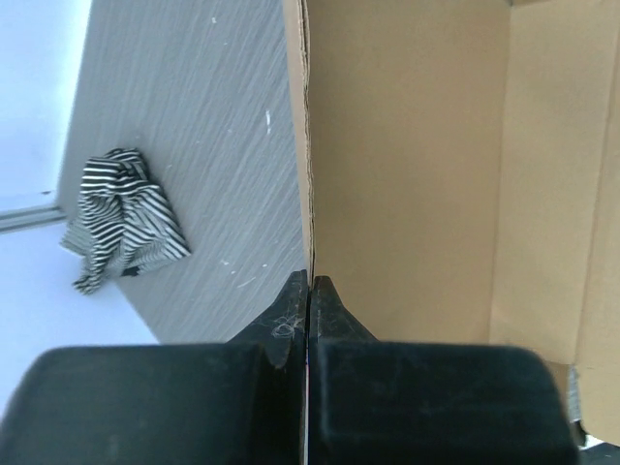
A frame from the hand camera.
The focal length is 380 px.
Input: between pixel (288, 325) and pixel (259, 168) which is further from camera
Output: Probably pixel (259, 168).
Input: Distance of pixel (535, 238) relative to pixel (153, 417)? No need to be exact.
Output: Just about 30 cm.
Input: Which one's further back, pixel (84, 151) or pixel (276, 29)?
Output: Probably pixel (84, 151).
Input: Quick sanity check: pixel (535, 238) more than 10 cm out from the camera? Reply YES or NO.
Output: YES
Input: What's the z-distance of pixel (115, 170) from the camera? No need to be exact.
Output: Roughly 46 cm.
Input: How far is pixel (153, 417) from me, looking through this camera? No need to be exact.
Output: Estimated at 3 cm.
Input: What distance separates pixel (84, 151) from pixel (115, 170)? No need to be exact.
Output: About 19 cm.
